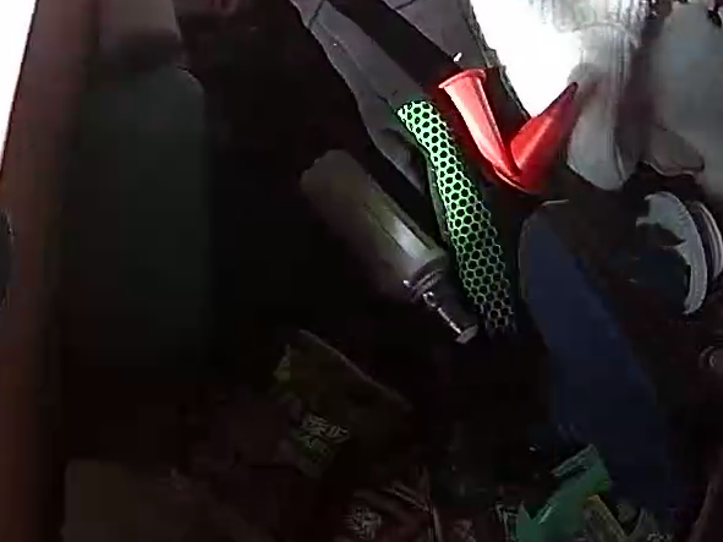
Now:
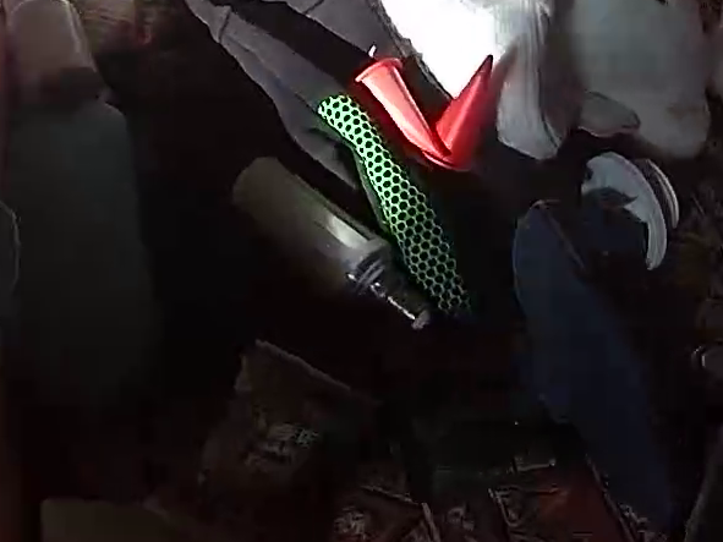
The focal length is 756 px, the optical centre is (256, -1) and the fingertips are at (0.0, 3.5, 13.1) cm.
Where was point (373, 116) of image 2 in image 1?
[452, 126]
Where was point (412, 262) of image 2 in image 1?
[467, 277]
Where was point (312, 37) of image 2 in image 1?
[401, 35]
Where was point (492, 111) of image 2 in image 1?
[567, 137]
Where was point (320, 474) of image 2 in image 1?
[342, 471]
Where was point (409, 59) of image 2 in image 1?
[492, 71]
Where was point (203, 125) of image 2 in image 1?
[281, 108]
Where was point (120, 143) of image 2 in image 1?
[195, 114]
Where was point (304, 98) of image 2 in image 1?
[385, 97]
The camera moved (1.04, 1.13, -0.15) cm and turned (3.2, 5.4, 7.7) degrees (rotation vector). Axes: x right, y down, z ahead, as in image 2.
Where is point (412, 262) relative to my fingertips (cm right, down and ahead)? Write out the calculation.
Match in image 1: (467, 277)
Lens distortion: too large to triangulate
Estimated depth ≈ 26.5 cm
Right of the camera ≈ 5.8 cm
Down from the camera ≈ 9.8 cm
From the fingertips = (right, down, depth) − fingertips = (5.8, 9.8, 26.5) − (0.0, 3.5, 13.1) = (5.8, 6.3, 13.4) cm
Between the fingers? no
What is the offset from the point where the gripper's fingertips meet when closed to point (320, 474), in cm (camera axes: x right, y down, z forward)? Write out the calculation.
Match in image 1: (342, 471)
Lens distortion: large, but it mostly cancels out here
Corrected for the turn = (342, 471) rotated by (-3.2, -5.4, -7.7) degrees = (339, 515)
Shift in y = 515 − 474 = 41 px
Pixels from centre = 515 − (-1) = 516 px
Depth = (focal length × move down − pixels from centre × move ahead) / shift = (756 × 1.13 − 516 × (-0.15)) / 41 = (854.28 − (-77.4)) / 41 = 931.68 / 41 = 22.7 cm
Right of the camera ≈ 2.3 cm
Down from the camera ≈ 16.7 cm
From the fingertips = (right, down, depth) − fingertips = (2.3, 16.7, 22.7) − (0.0, 3.5, 13.1) = (2.3, 13.2, 9.6) cm
Between the fingers? no
